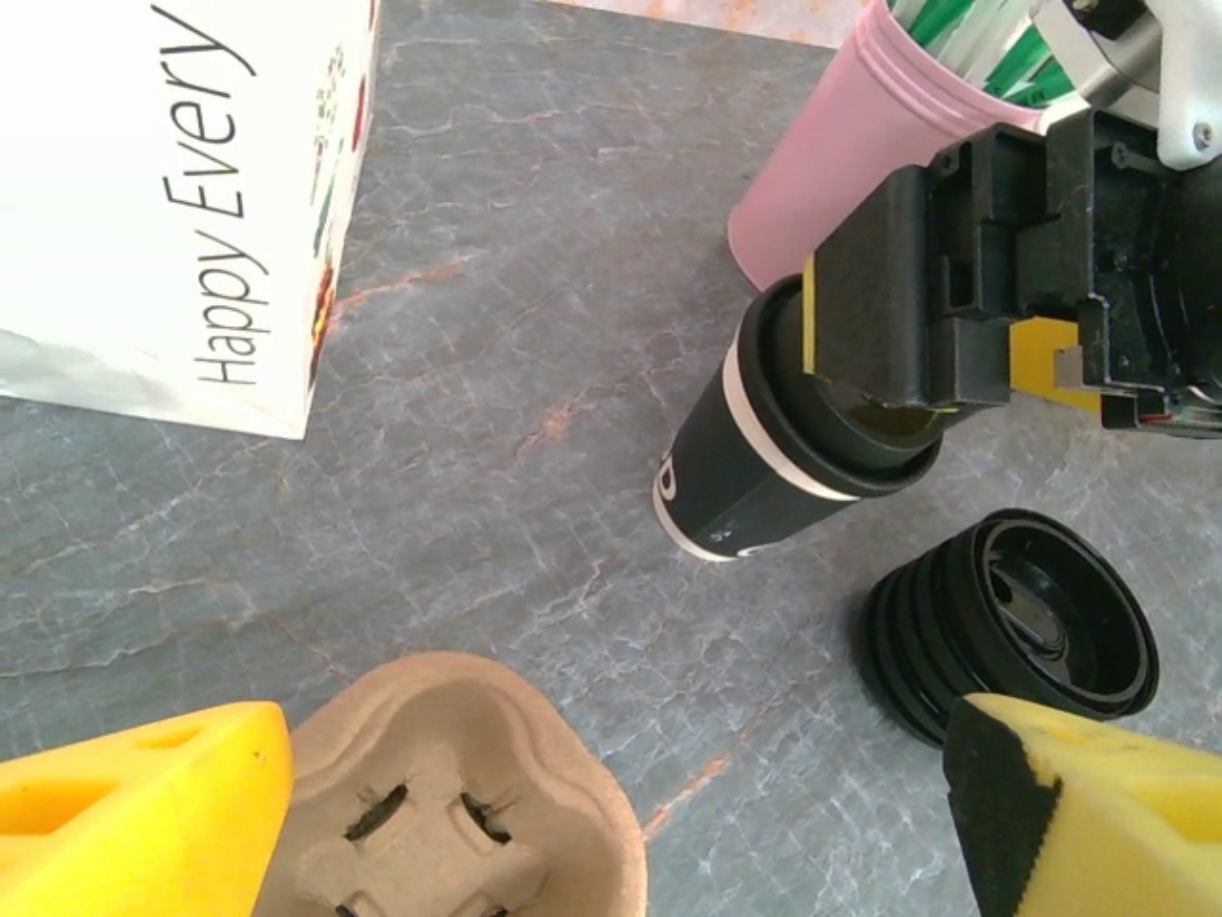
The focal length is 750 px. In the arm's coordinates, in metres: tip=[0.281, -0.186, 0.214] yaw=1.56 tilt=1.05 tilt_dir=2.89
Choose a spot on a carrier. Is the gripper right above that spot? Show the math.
Carrier: pixel (449, 803)
Going straight down, the gripper lands at: (405, 843)
Gap right in the image ~ 0.012 m
Gap up in the image ~ 0.012 m
Image right, in the arm's axes = (cos(yaw), sin(yaw)) = (cos(1.56), sin(1.56)) = (0.011, 1.000)
Image up, in the arm's axes = (-sin(yaw), cos(yaw)) = (-1.000, 0.011)
Move = gap right * image right + gap up * image up = 0.012 * (0.011, 1.000) + 0.012 * (-1.000, 0.011) = (-0.012, 0.012) m
New position = tip + move = (0.281, -0.186) + (-0.012, 0.012) = (0.269, -0.174) m
Length of the move = sqrt((-0.012)**2 + 0.012**2) = 0.017 m
Lined up (within 0.02 m)? 0.017 < 0.02, so yes
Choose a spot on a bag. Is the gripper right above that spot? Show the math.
Bag: pixel (153, 191)
Going straight down, the gripper lands at: (405, 843)
Gap right in the image ~ -0.101 m
Gap up in the image ~ 0.147 m
Image right, in the arm's axes = (cos(yaw), sin(yaw)) = (cos(1.56), sin(1.56)) = (0.011, 1.000)
Image up, in the arm's axes = (-sin(yaw), cos(yaw)) = (-1.000, 0.011)
Move = gap right * image right + gap up * image up = -0.101 * (0.011, 1.000) + 0.147 * (-1.000, 0.011) = (-0.148, -0.099) m
New position = tip + move = (0.281, -0.186) + (-0.148, -0.099) = (0.133, -0.285) m
Length of the move = sqrt((-0.148)**2 + (-0.099)**2) = 0.178 m
Lined up (within 0.02 m)? 0.178 >= 0.02, so no
